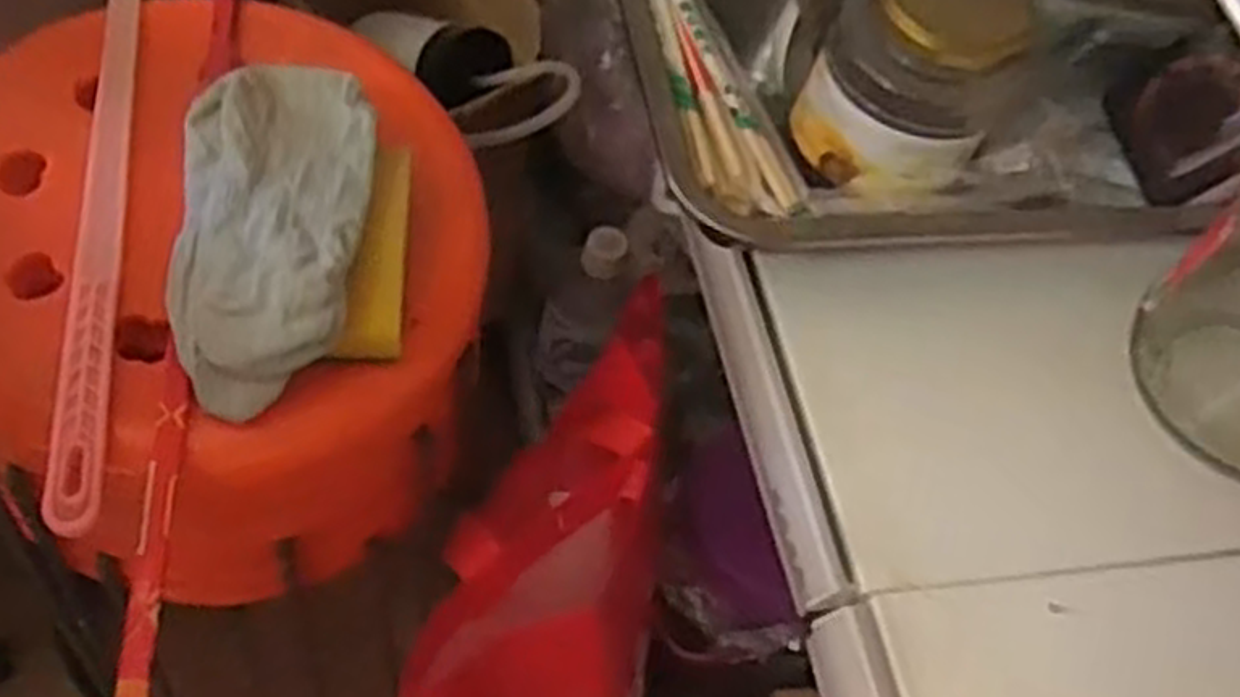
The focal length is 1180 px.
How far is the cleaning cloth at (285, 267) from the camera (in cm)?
51.1
